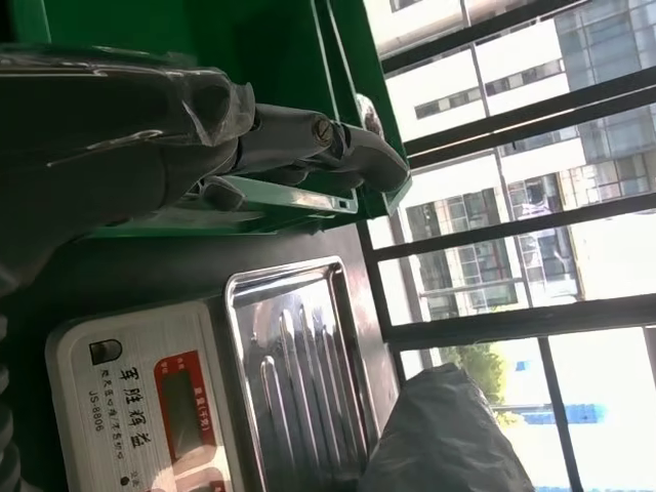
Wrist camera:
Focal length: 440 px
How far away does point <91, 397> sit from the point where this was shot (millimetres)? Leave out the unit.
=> 220
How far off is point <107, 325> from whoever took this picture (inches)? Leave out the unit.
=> 8.9
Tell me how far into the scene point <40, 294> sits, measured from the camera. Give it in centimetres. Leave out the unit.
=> 22.9
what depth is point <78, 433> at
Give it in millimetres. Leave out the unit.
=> 214
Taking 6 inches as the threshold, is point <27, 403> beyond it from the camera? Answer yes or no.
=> yes
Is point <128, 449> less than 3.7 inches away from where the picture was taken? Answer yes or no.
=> no
